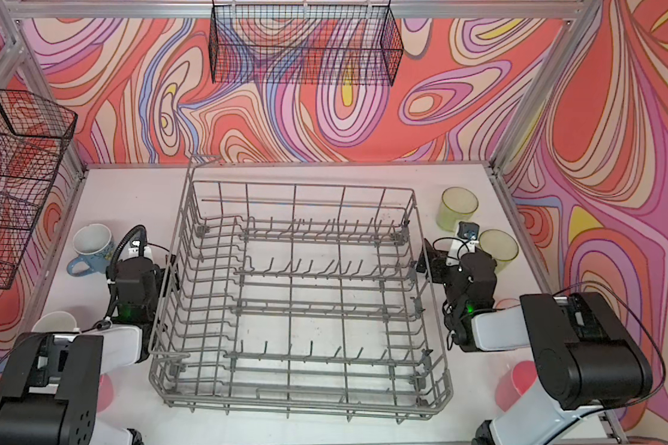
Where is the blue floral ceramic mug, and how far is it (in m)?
(92, 243), 0.969 m
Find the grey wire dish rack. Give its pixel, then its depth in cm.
(271, 296), 95.5 cm
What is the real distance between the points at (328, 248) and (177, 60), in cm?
57.2
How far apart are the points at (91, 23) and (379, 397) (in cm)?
98.2
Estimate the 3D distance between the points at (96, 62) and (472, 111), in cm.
95.9
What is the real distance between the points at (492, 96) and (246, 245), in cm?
74.3
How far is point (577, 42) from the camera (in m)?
0.972
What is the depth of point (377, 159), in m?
1.281
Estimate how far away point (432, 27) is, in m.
0.999
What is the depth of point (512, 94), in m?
1.124
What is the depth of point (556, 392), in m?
0.496
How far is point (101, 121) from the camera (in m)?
1.161
